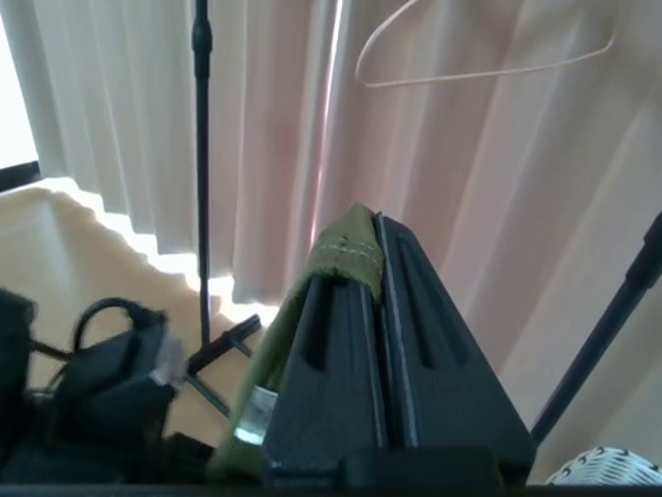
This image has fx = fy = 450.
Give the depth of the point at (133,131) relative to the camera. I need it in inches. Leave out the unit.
45.4
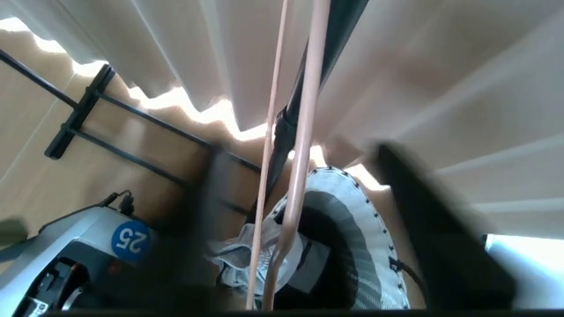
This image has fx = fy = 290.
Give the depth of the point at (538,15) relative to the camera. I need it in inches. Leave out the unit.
14.7
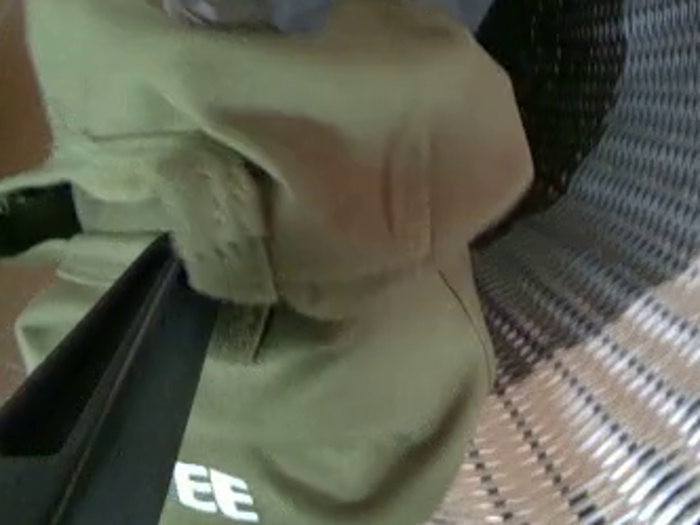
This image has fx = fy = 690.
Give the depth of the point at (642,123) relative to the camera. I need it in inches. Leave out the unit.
17.5
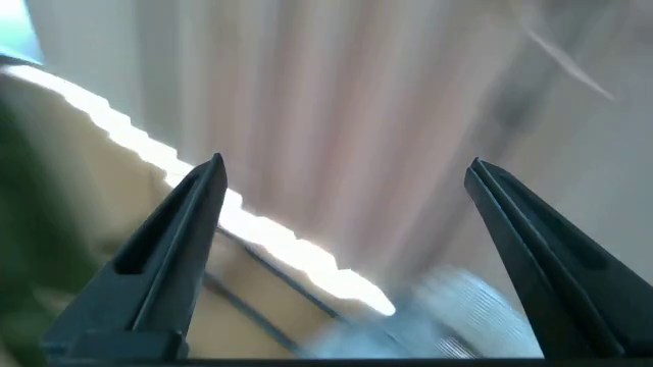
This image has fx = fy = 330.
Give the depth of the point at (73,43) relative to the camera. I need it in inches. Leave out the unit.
42.7
